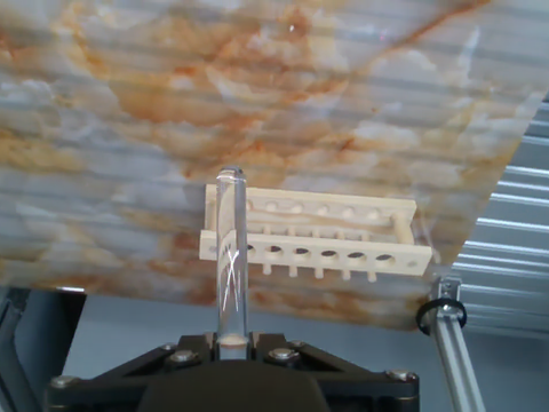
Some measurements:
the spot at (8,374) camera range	31.4 in
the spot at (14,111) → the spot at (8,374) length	19.2 in
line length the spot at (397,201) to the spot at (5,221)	18.4 in
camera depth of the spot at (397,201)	23.4 in
